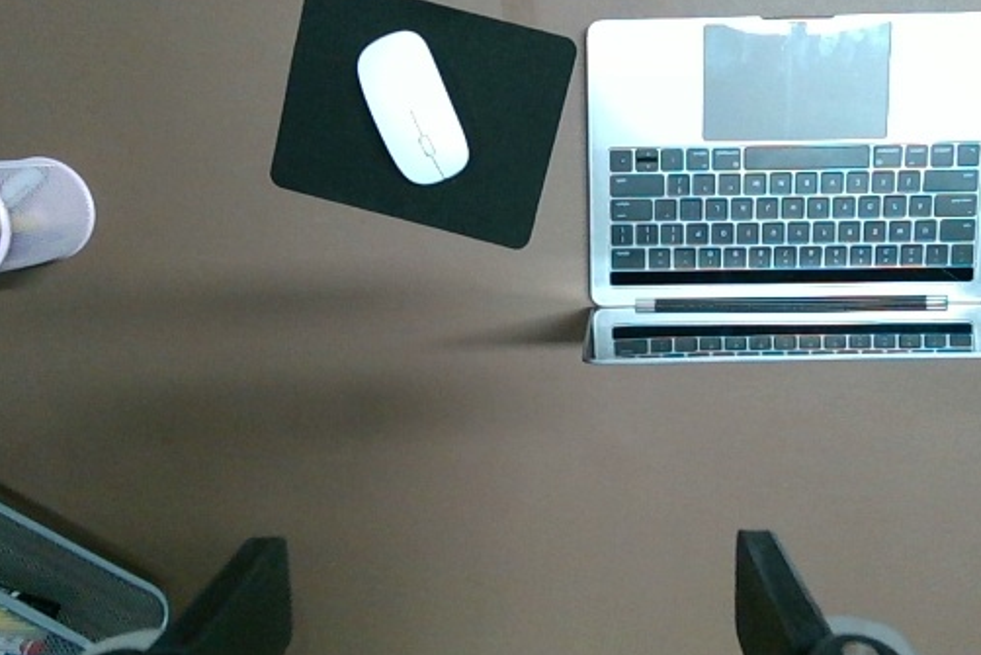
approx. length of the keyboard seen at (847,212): 27.5 cm
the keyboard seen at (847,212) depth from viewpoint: 56.0 cm
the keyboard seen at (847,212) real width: 9.9 cm
